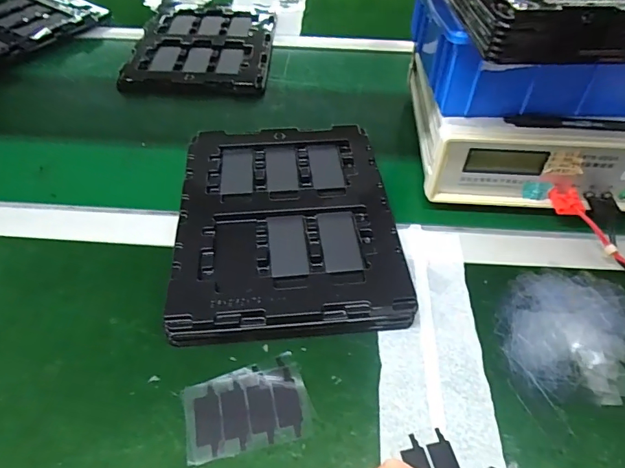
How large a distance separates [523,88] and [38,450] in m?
0.516

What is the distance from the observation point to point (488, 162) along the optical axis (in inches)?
17.95

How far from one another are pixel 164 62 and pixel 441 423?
634 mm

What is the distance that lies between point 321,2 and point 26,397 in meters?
0.807

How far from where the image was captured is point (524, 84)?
1.374 feet

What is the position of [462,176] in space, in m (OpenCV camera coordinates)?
(0.163, -0.062, 0.472)

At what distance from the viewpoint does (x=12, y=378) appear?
1.147ft

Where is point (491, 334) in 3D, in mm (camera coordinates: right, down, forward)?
(162, 91, 392)

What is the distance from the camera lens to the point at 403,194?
551 mm

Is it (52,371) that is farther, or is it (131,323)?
(131,323)

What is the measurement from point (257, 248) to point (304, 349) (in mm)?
112

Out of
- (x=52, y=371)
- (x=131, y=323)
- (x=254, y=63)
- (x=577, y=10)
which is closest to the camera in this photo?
(x=577, y=10)

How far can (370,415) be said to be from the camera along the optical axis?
0.345 metres

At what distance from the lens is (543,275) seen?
43.7 cm

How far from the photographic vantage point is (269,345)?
385mm

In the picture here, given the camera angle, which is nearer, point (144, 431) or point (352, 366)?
point (144, 431)

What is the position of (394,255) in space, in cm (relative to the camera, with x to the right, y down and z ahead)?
(7.9, 2.1, 41.8)

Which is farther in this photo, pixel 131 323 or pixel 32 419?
pixel 131 323

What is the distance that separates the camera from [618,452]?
0.331m

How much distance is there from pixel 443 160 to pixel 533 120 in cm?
9.4

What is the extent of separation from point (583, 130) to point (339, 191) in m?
0.248

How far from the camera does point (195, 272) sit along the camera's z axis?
1.329 feet

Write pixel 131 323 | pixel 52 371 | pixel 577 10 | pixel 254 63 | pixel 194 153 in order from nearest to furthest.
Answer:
1. pixel 577 10
2. pixel 52 371
3. pixel 131 323
4. pixel 194 153
5. pixel 254 63
